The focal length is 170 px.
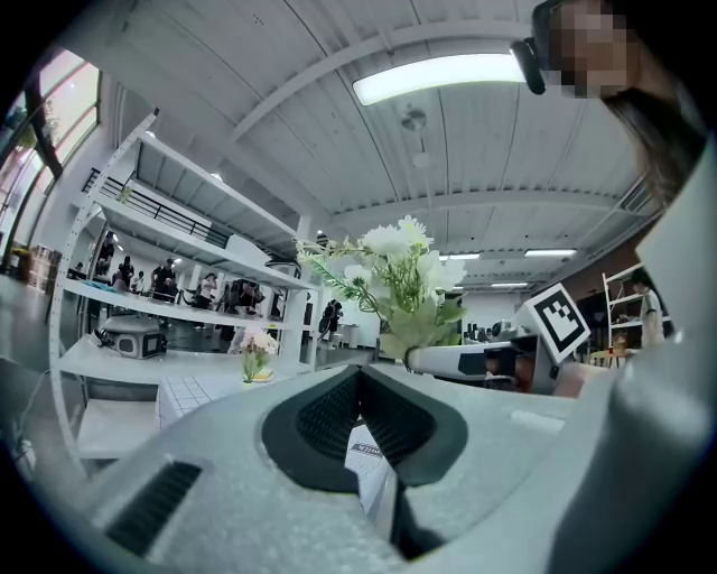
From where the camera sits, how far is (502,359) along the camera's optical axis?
11.7 centimetres

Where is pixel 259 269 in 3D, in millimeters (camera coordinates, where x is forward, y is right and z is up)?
(1167, -752, 100)

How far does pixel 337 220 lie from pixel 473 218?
2.33 m

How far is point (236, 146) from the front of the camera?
128.8cm

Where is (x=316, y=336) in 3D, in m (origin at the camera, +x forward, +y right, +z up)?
(1.736, -0.456, -0.581)

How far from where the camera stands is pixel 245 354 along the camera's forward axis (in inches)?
17.56

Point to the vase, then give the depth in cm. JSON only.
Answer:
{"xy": [255, 355], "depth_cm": 43.2}

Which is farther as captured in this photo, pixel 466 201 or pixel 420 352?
pixel 466 201

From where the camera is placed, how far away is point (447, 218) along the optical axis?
256.4cm

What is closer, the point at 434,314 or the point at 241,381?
the point at 434,314

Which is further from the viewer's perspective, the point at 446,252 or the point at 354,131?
the point at 446,252

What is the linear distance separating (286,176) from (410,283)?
8.087 ft

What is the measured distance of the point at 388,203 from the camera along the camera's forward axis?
95.86 inches

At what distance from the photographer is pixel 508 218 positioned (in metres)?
2.20

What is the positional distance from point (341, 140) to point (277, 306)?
13.604 feet

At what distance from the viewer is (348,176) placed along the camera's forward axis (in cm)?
201.4

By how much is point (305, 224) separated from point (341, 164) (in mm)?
989

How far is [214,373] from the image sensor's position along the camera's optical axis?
2.668ft
